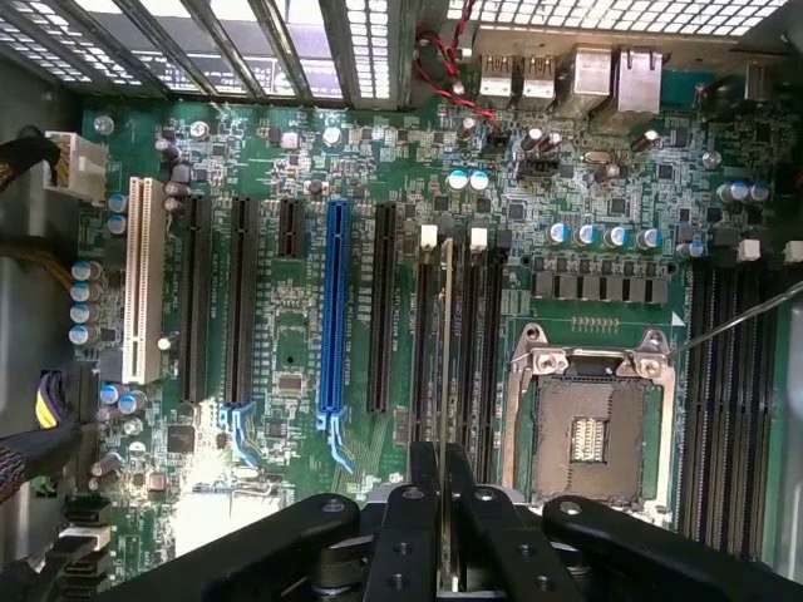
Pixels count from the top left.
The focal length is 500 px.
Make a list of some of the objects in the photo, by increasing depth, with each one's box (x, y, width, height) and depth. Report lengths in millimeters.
1. black cable bundle: [0, 420, 83, 84]; 151 mm
2. red wire: [414, 0, 84, 127]; 193 mm
3. green computer motherboard: [78, 71, 716, 511]; 215 mm

